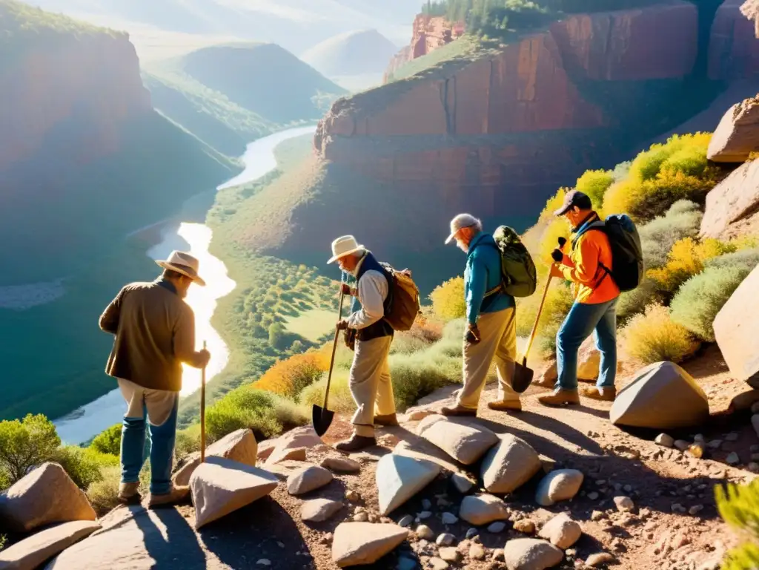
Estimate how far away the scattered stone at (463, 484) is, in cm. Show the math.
Edge pixels: (451, 474), (471, 490)
Physical size ≈ 19.7 cm
Apparent size = √((471 - 451)² + (490 - 474)²) = 26 px
Focal length ≈ 660 px
Depth = focal length · physical size / apparent size = 660 · 19.7 / 26 = 500.1 cm
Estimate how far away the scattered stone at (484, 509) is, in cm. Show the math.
Edge pixels: (459, 514), (507, 508)
Physical size ≈ 36.1 cm
Apparent size = √((507 - 459)² + (514 - 508)²) = 48 px
Depth = focal length · physical size / apparent size = 660 · 36.1 / 48 = 496.4 cm
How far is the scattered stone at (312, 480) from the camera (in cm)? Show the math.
Edge pixels: (286, 488), (331, 472)
Physical size ≈ 39.9 cm
Apparent size = √((331 - 286)² + (488 - 472)²) = 48 px
Depth = focal length · physical size / apparent size = 660 · 39.9 / 48 = 548.6 cm
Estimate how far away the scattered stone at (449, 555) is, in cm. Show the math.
Edge pixels: (439, 554), (460, 554)
Physical size ≈ 14.8 cm
Apparent size = 460 - 439 = 21 px
Depth = focal length · physical size / apparent size = 660 · 14.8 / 21 = 465.1 cm
